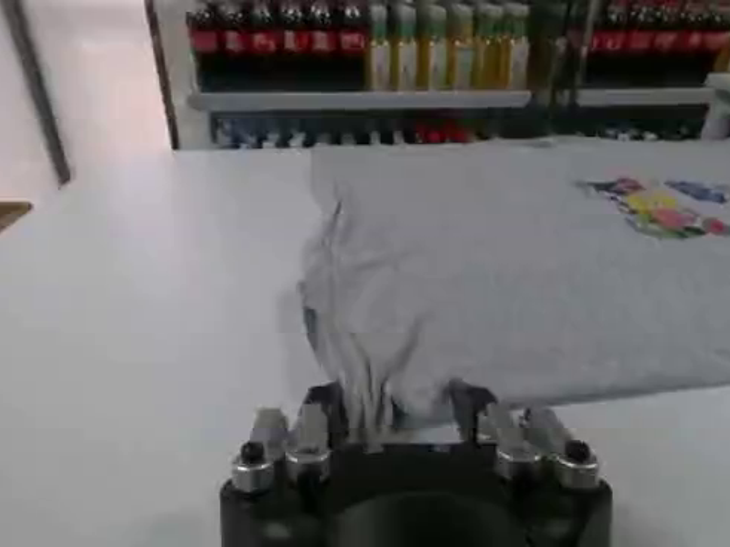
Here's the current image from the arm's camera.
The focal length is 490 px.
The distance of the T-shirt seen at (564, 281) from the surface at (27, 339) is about 32.1 centimeters.
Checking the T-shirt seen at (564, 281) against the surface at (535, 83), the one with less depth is the T-shirt seen at (564, 281).
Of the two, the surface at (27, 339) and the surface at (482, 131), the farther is the surface at (482, 131).
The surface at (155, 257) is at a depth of 34.8 centimeters.
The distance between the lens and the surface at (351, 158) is 54.7 centimeters.
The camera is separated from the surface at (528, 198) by 45.1 centimeters.
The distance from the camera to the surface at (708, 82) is 116.0 centimeters.
